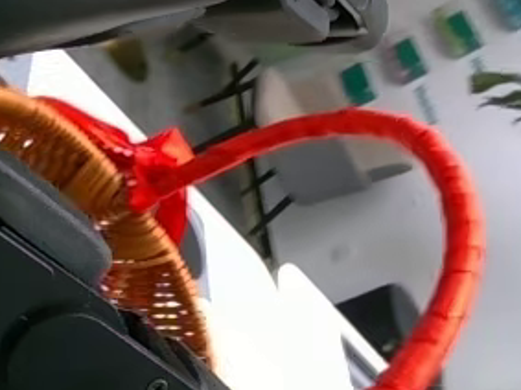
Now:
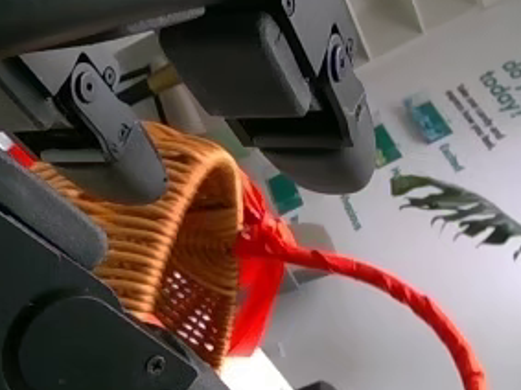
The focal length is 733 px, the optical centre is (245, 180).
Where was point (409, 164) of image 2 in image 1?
[491, 55]
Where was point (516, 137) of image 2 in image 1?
out of view
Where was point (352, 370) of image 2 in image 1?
[424, 271]
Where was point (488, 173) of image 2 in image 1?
out of view
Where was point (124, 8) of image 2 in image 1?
on the gripper
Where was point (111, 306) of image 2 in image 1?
on the gripper
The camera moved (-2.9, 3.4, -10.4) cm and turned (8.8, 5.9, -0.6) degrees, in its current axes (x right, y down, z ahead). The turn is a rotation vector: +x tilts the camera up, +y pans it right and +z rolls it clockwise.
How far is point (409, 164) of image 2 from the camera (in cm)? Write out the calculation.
Same point in image 1: (491, 55)
Lens distortion: small
With the camera's turn undone = (491, 55) rotated by (-8.8, -5.9, 0.6) degrees = (407, 173)
Shift in y = 173 - 164 = 9 px, too small to triangulate
Estimated depth ≈ 350.6 cm
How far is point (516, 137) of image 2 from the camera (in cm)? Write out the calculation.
Same point in image 1: out of view, so can't triangulate
Estimated depth ≈ 332.5 cm
